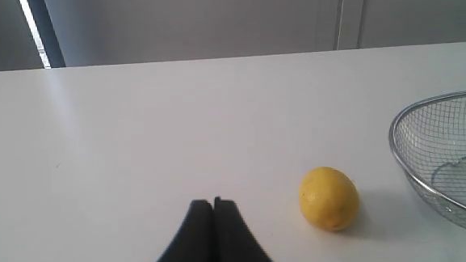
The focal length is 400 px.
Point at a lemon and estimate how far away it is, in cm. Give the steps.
Position in the image: (329, 197)
Edge pixels: (329, 167), (329, 230)
Span in pixels = 230 - 167 = 63 px
Actual span ≈ 5.9 cm
Distance from the camera = focal length × actual span / span in pixels = 400 × 5.9 / 63 = 37.5 cm
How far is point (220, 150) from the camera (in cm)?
51.5
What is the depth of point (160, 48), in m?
1.02
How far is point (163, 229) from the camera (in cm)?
41.2
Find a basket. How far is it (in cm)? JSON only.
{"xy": [428, 133], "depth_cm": 46.2}
